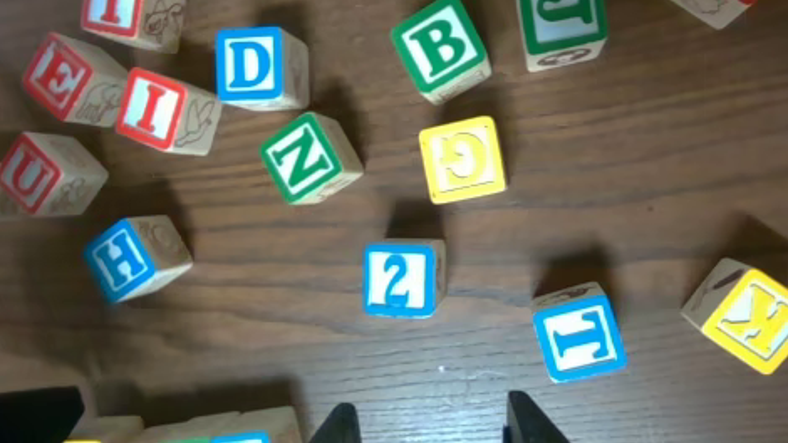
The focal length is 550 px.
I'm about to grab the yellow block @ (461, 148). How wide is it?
30 mm

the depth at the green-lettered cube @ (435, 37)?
212 mm

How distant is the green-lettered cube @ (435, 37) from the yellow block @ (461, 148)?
44 mm

